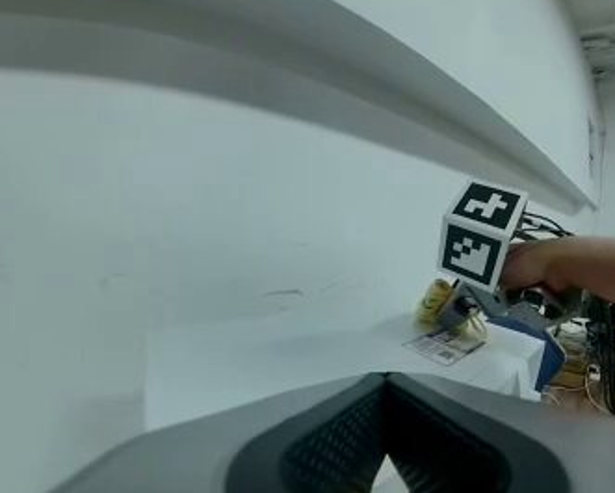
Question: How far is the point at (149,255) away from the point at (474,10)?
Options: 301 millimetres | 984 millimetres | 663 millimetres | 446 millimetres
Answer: 984 millimetres

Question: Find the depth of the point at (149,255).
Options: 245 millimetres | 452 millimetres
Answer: 452 millimetres

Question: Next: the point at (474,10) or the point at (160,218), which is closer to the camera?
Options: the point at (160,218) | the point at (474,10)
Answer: the point at (160,218)

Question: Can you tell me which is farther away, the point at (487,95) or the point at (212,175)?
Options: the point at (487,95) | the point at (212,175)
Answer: the point at (487,95)

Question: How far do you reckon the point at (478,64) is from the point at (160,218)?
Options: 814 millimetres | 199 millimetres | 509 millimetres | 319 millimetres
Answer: 814 millimetres

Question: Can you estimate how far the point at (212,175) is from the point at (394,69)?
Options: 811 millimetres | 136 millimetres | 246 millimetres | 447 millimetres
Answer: 447 millimetres

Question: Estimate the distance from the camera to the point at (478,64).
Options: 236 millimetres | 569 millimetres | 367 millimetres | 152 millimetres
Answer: 569 millimetres

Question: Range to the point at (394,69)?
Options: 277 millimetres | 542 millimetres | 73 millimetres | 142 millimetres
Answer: 542 millimetres

